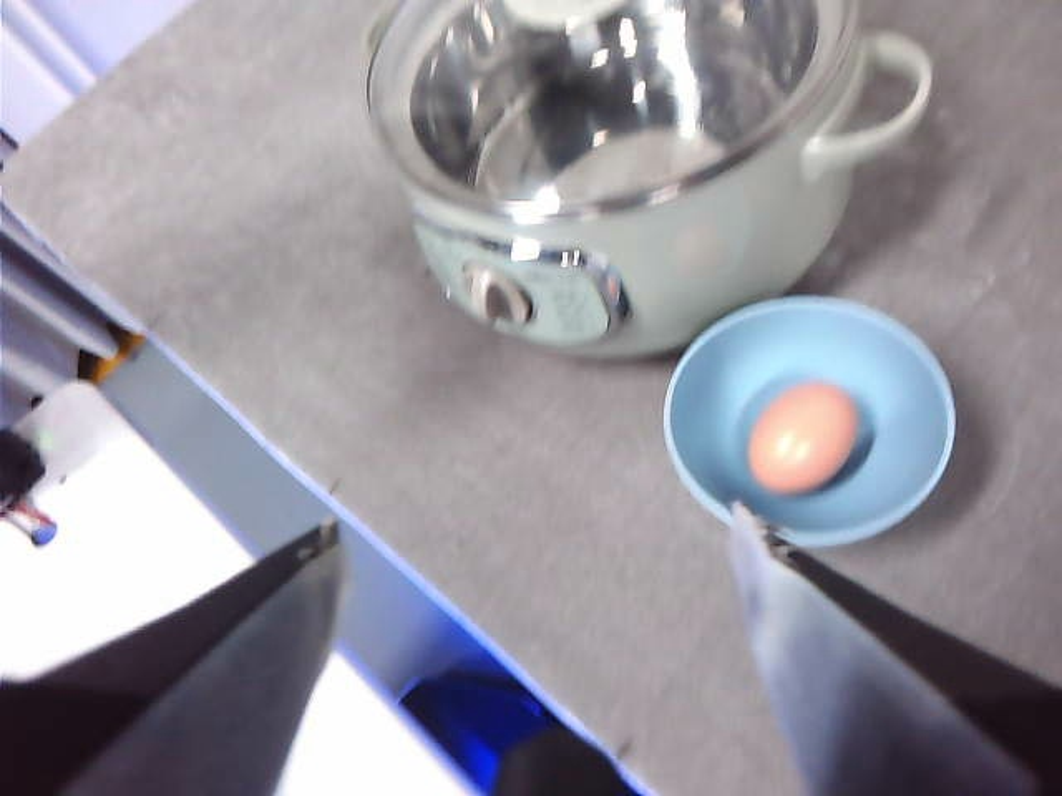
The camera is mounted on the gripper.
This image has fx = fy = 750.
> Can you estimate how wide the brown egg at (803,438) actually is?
about 0.043 m
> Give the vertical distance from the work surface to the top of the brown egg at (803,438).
about 0.041 m
